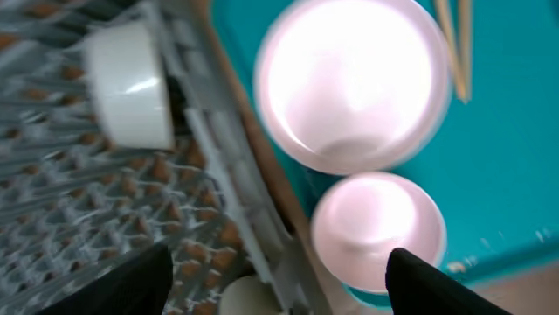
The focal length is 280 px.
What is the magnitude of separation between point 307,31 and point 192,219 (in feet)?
0.824

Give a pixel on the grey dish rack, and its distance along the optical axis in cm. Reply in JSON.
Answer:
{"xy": [71, 201], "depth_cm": 36.8}

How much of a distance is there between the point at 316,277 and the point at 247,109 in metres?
0.213

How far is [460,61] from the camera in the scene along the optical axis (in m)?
0.273

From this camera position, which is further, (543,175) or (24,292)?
(24,292)

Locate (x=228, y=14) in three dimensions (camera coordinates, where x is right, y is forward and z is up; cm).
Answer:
(-5.8, 31.5, 16.0)

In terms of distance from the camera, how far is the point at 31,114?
35.4 centimetres

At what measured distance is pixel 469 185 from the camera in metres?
0.288

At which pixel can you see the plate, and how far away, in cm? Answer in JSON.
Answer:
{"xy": [355, 83], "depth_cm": 29.7}

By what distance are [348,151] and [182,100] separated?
0.174 metres

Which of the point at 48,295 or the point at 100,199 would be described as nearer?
the point at 100,199

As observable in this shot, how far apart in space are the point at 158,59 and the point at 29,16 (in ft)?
0.568

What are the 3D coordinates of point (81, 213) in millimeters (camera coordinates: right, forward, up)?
(-258, 366, -72)

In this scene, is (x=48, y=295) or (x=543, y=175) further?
(x=48, y=295)

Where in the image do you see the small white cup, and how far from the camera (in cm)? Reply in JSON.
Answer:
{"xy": [131, 83], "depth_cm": 20.9}

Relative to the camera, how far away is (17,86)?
335 mm

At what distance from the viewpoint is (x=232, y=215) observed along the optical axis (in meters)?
0.236

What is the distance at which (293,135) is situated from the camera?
31.2 centimetres

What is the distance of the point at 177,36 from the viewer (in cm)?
25.4

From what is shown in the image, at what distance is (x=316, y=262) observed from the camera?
0.336m
